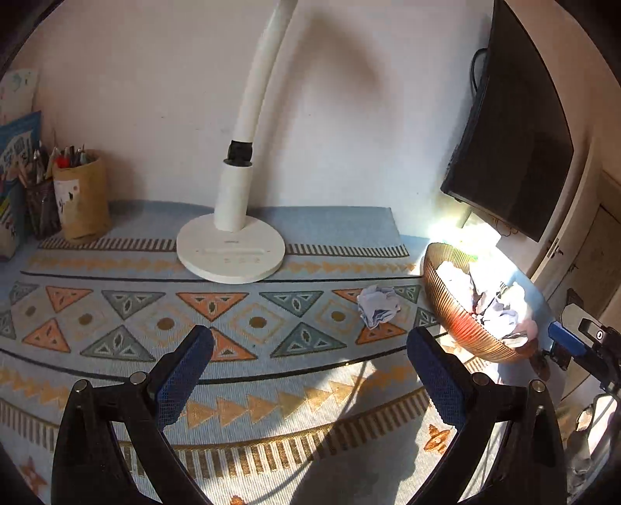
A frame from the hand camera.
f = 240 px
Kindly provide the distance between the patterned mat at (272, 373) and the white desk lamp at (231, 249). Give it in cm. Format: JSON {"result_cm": 17.5}
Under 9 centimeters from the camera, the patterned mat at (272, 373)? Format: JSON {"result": false}
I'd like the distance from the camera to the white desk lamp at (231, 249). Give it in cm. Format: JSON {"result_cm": 31.1}
